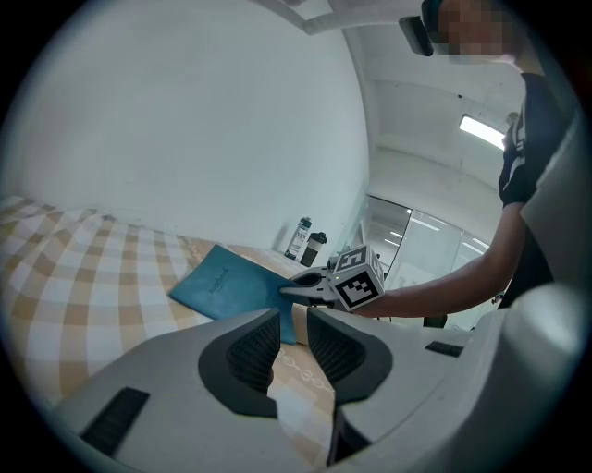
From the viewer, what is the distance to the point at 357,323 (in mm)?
72

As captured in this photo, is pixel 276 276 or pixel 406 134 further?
pixel 406 134

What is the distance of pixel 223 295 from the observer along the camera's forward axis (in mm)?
221

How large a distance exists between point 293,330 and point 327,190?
3.542 feet

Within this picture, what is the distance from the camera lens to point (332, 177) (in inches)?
43.69

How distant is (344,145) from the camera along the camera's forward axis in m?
1.072

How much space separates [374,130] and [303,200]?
2352 mm

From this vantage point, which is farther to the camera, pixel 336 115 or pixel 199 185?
pixel 336 115

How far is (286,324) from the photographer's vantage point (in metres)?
0.240

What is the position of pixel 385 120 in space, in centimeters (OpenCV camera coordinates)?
(160.0, -206.4, 182.5)

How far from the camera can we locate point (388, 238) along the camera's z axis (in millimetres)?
2844

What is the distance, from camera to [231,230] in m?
0.537

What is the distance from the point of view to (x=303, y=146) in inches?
27.02

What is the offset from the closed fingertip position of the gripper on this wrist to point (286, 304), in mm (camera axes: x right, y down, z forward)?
(-28, 91, 161)

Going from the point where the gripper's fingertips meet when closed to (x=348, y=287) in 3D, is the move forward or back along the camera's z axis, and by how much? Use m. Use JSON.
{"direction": "forward", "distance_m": 0.081}

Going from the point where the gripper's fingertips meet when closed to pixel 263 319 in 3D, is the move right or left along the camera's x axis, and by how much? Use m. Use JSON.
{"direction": "left", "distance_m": 0.030}

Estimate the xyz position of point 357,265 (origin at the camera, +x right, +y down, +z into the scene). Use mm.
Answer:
(89, 45, 190)

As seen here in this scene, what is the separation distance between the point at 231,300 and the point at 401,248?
130.28 inches

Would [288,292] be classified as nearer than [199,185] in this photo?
Yes

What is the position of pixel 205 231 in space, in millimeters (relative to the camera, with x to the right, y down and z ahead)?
(-321, -13, 445)

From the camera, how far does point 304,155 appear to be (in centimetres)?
72.3

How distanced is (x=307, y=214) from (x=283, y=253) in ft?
1.110

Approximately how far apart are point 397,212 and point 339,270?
332.2 cm

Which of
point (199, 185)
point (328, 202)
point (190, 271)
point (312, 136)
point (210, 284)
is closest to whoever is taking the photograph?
point (210, 284)

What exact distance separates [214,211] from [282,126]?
0.467 metres

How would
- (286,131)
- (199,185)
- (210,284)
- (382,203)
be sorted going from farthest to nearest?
(382,203), (286,131), (199,185), (210,284)

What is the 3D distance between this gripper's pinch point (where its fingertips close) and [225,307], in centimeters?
17.4
